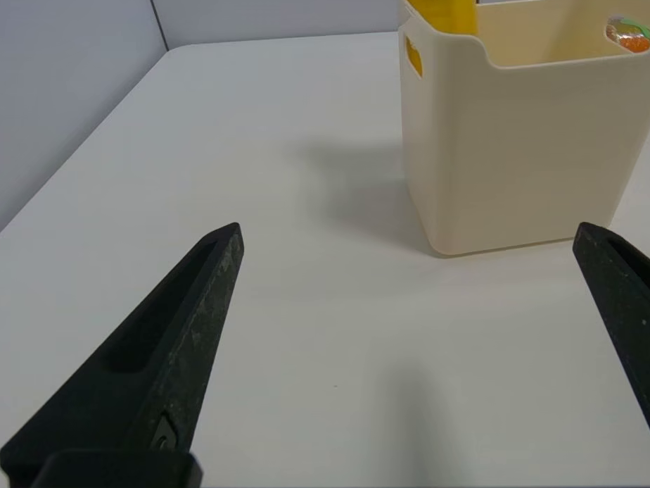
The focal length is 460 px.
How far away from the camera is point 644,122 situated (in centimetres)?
19.9

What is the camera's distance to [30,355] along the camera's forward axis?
0.803ft

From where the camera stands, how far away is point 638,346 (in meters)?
0.087

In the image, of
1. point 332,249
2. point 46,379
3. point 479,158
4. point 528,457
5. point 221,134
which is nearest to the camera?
point 528,457

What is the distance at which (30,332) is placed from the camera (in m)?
0.256

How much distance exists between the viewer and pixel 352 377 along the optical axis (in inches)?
8.20

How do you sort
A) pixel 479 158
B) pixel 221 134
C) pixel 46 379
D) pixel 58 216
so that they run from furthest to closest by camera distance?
1. pixel 221 134
2. pixel 58 216
3. pixel 46 379
4. pixel 479 158

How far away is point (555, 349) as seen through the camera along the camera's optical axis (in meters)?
0.204

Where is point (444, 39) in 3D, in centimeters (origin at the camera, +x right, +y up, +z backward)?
(4.8, 8.1, -17.7)

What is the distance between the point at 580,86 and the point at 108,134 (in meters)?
0.391

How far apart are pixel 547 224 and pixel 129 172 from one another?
311 millimetres

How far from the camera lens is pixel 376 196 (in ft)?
1.024

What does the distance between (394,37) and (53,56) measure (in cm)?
36.6

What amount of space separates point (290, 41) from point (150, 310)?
563mm

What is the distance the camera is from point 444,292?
239 mm

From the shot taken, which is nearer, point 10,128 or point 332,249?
point 332,249

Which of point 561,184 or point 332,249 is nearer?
point 561,184

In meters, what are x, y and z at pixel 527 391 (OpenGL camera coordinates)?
(0.089, -0.065, -0.190)

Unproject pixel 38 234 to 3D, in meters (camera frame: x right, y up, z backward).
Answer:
(-0.192, 0.007, -0.325)

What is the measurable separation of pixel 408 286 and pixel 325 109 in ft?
0.770

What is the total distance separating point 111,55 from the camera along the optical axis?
19.27 inches

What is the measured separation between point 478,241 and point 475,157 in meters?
0.057
